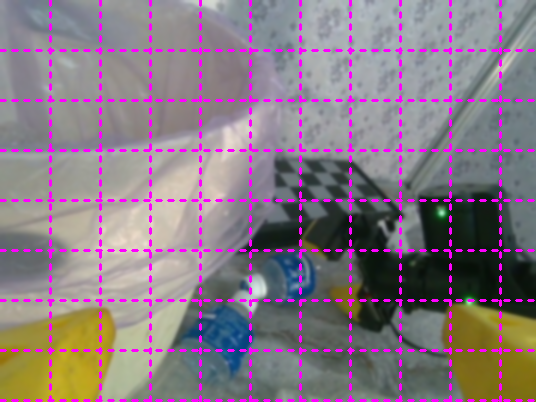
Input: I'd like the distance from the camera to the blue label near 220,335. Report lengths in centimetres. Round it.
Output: Approximately 31cm.
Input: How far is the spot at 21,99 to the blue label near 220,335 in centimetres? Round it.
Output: My estimate is 28cm.
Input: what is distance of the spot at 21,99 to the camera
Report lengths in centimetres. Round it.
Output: 29cm or so.
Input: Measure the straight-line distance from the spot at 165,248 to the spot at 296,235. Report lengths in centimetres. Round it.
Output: Estimated: 41cm.
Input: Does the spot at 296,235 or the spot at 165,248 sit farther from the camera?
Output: The spot at 296,235.
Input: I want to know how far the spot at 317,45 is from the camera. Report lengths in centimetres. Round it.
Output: That's 53cm.
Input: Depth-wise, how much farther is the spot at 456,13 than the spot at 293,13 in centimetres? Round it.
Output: It's 11cm deeper.
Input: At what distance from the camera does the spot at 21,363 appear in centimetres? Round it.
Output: Approximately 6cm.
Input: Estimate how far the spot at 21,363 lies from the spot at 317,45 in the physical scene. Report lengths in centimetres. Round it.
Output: ~56cm
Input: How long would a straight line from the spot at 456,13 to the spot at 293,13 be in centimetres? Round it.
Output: Around 33cm, point to point.
